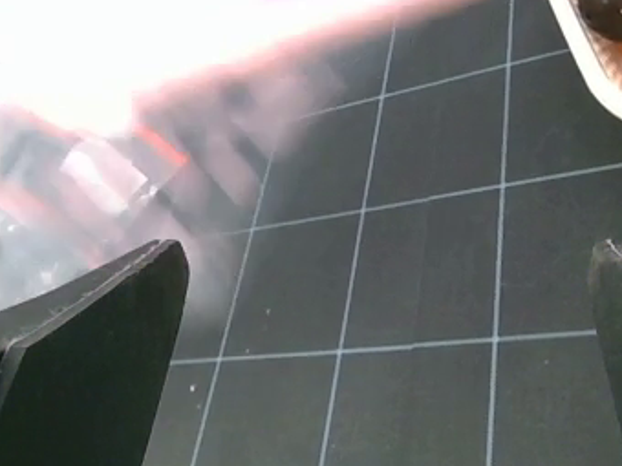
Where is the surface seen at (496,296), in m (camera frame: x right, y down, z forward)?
(0.113, 0.039, 0.430)

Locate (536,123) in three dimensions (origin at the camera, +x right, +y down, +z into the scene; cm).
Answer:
(15.5, -7.5, 47.3)

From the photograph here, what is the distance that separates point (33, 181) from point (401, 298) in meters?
0.48

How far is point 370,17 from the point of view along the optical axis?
0.63m

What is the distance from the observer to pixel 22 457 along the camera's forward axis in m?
0.10

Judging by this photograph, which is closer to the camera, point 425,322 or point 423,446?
point 423,446

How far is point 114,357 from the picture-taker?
0.12 m

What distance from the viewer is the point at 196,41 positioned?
30.95 inches

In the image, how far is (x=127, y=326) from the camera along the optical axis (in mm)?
126

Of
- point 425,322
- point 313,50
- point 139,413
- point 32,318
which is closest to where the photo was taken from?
point 32,318

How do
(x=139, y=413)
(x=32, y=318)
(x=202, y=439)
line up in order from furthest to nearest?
(x=202, y=439) > (x=139, y=413) > (x=32, y=318)

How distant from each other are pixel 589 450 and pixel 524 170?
0.18 meters

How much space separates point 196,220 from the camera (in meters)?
0.63

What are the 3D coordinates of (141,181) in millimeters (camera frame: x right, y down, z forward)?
(-154, -48, 683)

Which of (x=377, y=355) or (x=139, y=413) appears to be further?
(x=377, y=355)

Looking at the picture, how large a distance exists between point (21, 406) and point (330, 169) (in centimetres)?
48.3

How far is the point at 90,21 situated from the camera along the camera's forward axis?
88.6cm

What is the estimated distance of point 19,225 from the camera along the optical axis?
2.474 feet

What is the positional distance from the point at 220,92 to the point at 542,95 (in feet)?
1.12

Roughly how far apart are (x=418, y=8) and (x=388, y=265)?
25.0cm

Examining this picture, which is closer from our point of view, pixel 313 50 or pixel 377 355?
pixel 377 355

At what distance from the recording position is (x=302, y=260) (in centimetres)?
53.7

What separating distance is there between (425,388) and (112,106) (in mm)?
513
